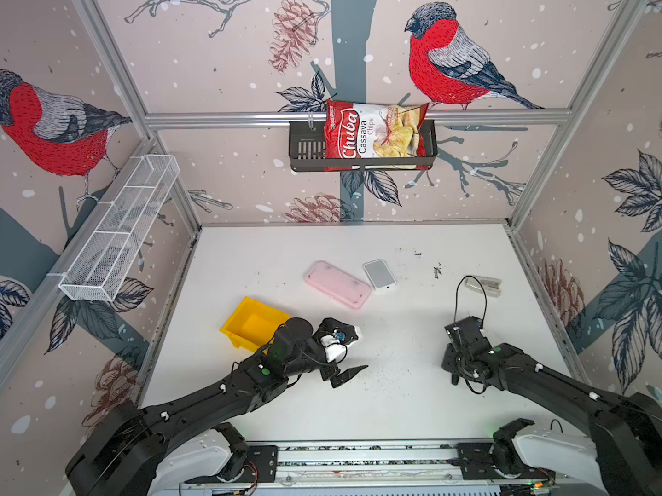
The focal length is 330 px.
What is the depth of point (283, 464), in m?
0.76
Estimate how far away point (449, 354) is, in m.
0.81
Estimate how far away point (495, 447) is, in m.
0.67
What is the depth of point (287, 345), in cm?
60.1
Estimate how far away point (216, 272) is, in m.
1.10
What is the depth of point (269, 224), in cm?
127.4
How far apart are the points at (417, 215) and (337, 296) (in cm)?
47.4
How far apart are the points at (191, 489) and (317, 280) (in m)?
0.59
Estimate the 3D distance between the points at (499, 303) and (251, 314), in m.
0.75
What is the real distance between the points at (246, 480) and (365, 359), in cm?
38.6
